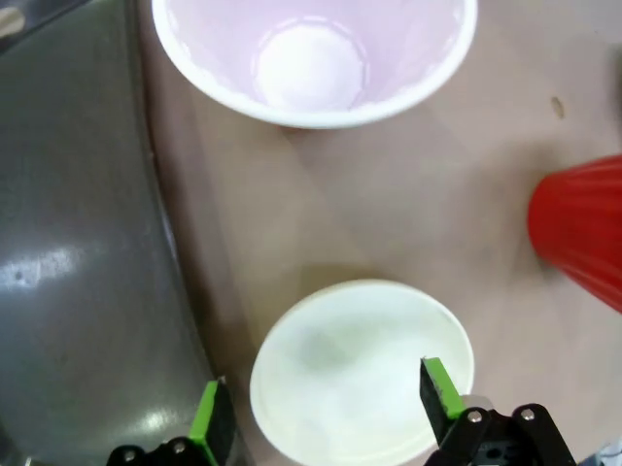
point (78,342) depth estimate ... 18.4 centimeters
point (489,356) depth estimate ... 22.8 centimeters
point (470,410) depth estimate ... 9.1 centimeters
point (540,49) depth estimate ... 19.7 centimeters
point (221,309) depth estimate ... 19.5 centimeters
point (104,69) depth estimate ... 16.3 centimeters
